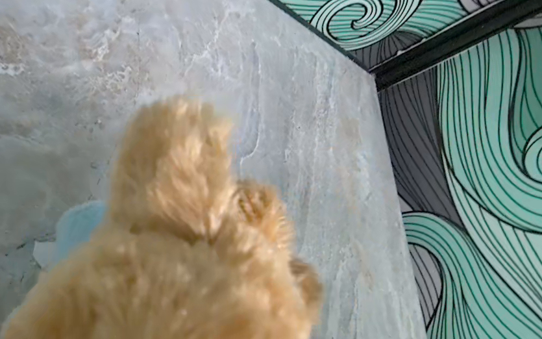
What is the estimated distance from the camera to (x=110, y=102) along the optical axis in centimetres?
31.4

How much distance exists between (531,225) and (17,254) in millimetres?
678

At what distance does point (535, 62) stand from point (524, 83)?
0.096ft

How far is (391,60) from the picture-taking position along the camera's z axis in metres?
0.83

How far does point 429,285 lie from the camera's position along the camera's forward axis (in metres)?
0.74

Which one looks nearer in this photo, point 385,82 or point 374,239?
point 374,239

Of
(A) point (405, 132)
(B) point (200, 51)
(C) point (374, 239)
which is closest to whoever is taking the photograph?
(B) point (200, 51)

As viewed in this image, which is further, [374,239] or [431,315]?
[431,315]

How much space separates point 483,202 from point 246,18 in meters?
0.45

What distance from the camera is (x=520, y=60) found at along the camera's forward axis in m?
0.74

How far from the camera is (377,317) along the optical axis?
0.55 meters

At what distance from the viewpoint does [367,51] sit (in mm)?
789

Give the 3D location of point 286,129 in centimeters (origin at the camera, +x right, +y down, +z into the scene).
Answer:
(1.1, -3.8, 50.6)

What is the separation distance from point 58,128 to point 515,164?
2.135ft

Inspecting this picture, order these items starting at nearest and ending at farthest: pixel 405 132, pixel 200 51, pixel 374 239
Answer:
pixel 200 51 → pixel 374 239 → pixel 405 132

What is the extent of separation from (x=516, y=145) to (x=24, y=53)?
0.67 m

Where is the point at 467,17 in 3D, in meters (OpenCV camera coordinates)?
(0.284, -0.207, 0.768)

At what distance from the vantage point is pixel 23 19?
0.28 metres

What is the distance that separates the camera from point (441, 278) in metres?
0.73

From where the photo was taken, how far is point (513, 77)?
73.8 centimetres

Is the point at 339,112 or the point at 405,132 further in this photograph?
the point at 405,132

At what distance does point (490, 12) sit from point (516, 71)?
0.09 m

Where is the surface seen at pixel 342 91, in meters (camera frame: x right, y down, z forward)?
(0.091, -0.097, 0.663)
